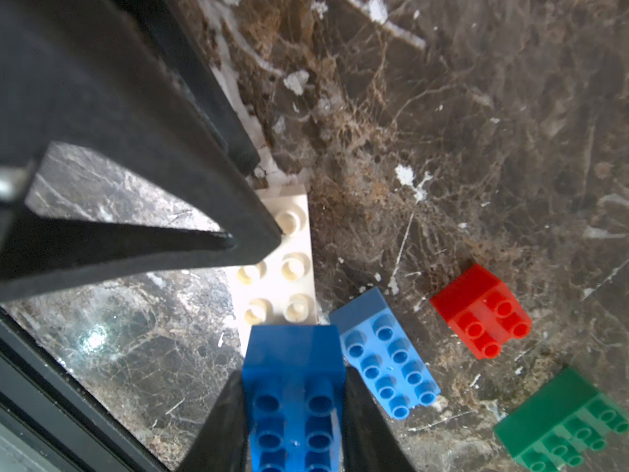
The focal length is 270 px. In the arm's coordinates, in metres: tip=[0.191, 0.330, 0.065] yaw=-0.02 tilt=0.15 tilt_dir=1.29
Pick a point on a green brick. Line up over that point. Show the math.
Green brick: pixel (563, 421)
Spot straight below the gripper: (296, 384)
Error right in the picture ≈ 0.162 m
Error up in the picture ≈ -0.073 m
Picture right, in the arm's axes = (cos(yaw), sin(yaw)) = (cos(-0.02), sin(-0.02)) = (1.000, -0.020)
Picture up, in the arm's axes = (-sin(yaw), cos(yaw)) = (0.020, 1.000)
Move = error right × picture right + error up × picture up = 0.162 × (1.000, -0.020) + (-0.073) × (0.020, 1.000) = (0.161, -0.076) m
Goal = tip + move = (0.191, 0.330) + (0.161, -0.076) = (0.352, 0.254) m
Distance to move = √(0.161² + (-0.076)²) = 0.178 m
Lined up before moving (within 0.02 m)? 0.178 ≥ 0.02, so no
